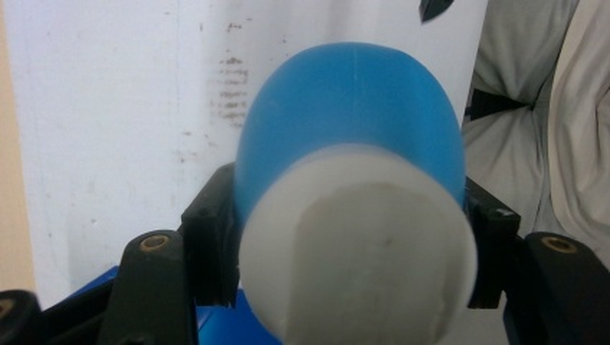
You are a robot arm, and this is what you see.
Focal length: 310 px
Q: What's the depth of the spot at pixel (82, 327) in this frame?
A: 6.6 cm.
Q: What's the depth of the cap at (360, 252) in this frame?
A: 6.4 cm.
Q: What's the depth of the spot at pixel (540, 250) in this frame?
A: 6.7 cm.
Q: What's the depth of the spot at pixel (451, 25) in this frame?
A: 29.5 cm.
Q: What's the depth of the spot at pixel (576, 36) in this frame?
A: 36.3 cm.
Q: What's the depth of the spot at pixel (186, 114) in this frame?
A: 34.3 cm.
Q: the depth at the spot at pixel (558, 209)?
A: 41.3 cm.
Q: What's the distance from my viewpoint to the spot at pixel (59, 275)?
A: 41.3 cm.
